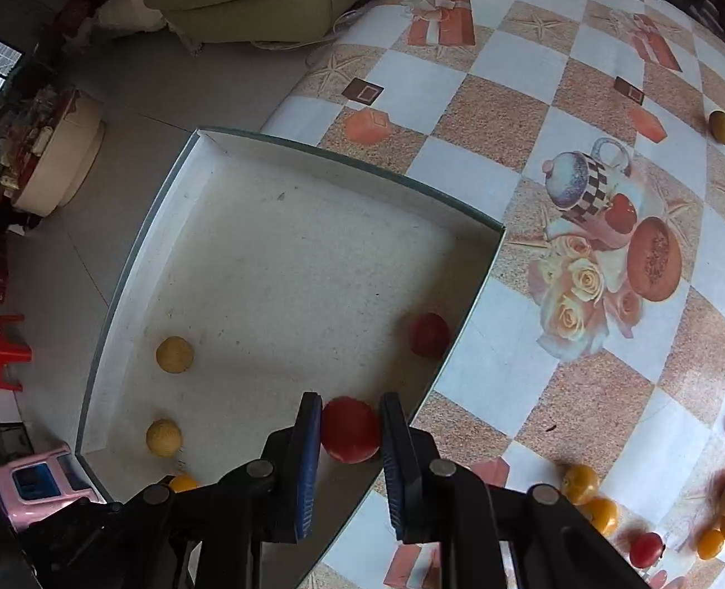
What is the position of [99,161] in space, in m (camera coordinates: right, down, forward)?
(-1.405, -0.754, 1.351)

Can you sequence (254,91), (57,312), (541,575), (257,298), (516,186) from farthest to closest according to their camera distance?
(57,312)
(254,91)
(257,298)
(516,186)
(541,575)

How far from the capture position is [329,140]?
0.215 m

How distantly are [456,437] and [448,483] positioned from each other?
0.103m

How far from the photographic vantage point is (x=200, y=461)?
19.4 cm

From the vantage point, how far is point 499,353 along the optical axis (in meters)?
0.166

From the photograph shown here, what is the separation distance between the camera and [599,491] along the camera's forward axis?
0.132 meters

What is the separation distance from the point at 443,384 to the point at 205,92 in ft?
4.902

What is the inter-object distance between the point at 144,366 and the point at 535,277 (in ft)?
0.896

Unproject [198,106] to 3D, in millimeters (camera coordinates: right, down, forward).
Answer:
(-655, -783, 1136)

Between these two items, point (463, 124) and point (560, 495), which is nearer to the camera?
point (560, 495)

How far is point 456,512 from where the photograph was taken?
0.059 m

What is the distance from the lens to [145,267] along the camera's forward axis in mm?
215

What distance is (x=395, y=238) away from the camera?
7.42 inches

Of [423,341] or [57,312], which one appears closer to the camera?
[423,341]

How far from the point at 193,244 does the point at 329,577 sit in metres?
0.248

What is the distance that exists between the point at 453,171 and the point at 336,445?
0.532 ft

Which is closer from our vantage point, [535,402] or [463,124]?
[535,402]

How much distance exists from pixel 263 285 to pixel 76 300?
1.609 meters

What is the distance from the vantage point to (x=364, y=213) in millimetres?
196

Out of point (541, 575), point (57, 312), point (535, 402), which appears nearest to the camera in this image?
point (541, 575)

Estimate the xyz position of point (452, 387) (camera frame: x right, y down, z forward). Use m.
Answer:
(0.047, 0.048, 0.169)

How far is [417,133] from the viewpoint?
202 millimetres
